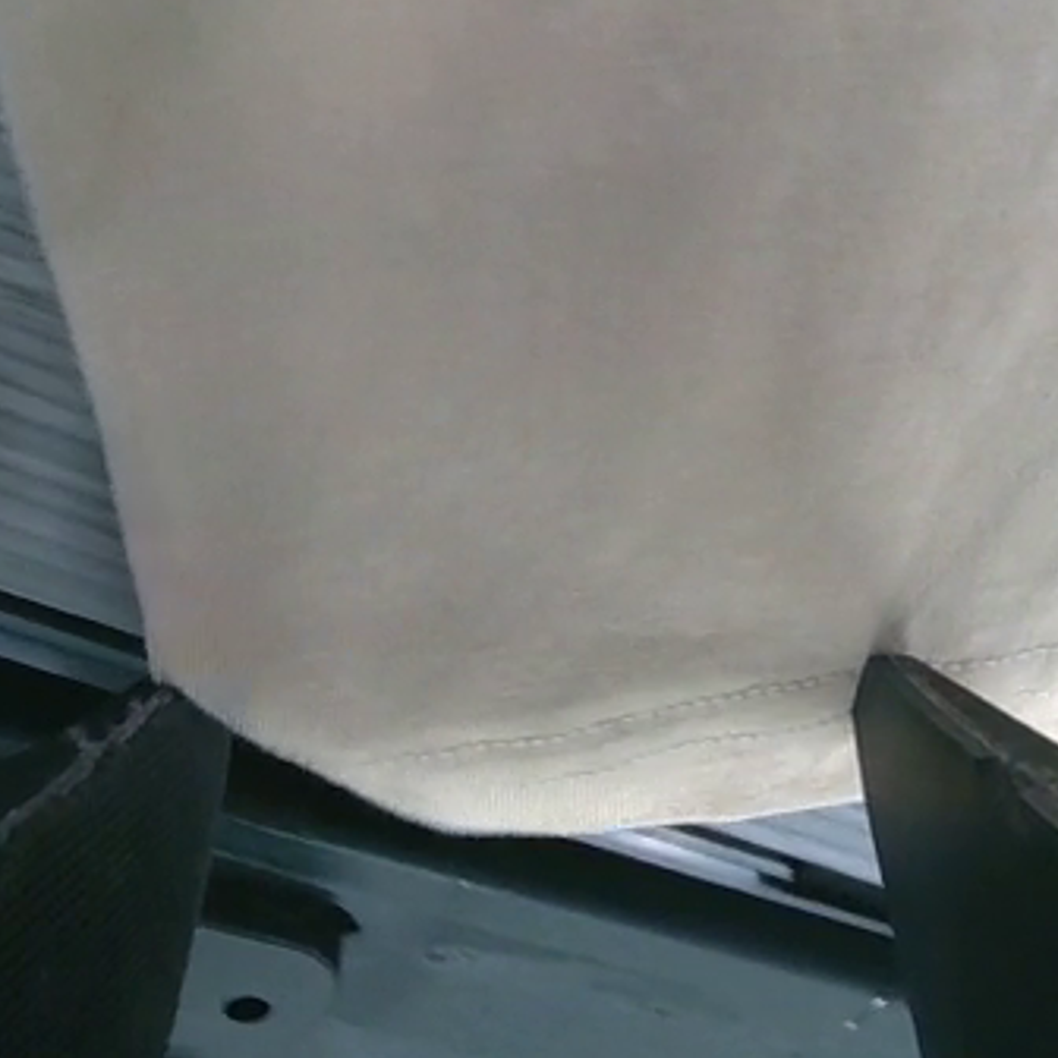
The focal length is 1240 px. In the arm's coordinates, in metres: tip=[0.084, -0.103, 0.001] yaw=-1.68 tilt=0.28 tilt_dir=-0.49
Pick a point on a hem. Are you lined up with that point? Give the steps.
Hem: at (612, 744)
Spot straight below the gripper: (554, 680)
Offset right in the picture ~ 0.007 m
Offset up in the picture ~ -0.004 m
Picture right, in the arm's axes = (cos(yaw), sin(yaw)) = (cos(-1.68), sin(-1.68)) = (-0.109, -0.994)
Picture up, in the arm's axes = (-sin(yaw), cos(yaw)) = (0.994, -0.109)
Move = offset right * picture right + offset up * picture up = 0.007 * (-0.109, -0.994) + (-0.004) * (0.994, -0.109) = (-0.005, -0.007) m
Target = tip + move = (0.084, -0.103) + (-0.005, -0.007) = (0.079, -0.110) m
Distance to move = sqrt((-0.005)**2 + (-0.007)**2) = 0.009 m
Lined up (within 0.02 m)? 0.009 < 0.02, so yes
